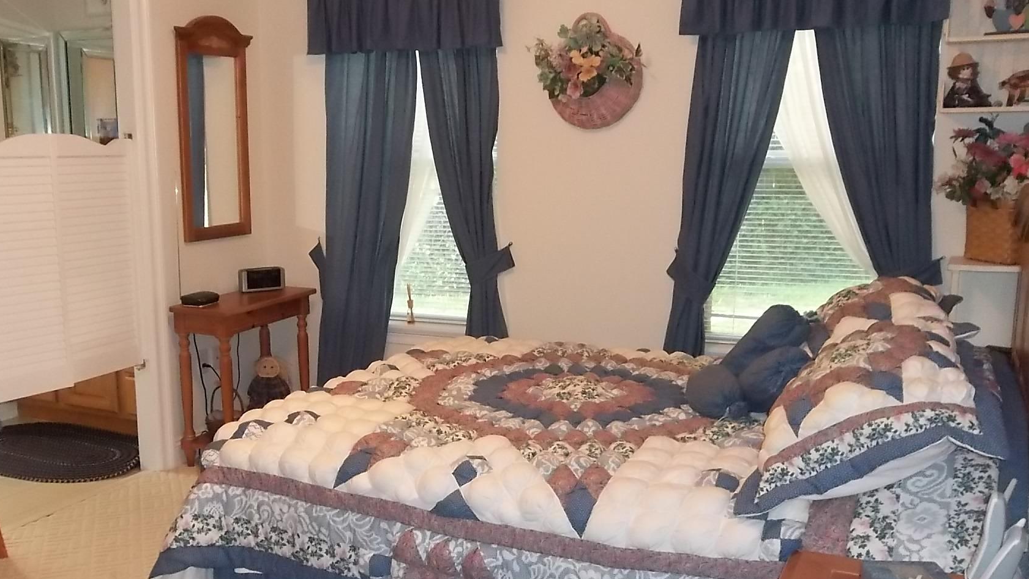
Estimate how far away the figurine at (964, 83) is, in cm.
334.0
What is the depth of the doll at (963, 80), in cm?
334.0
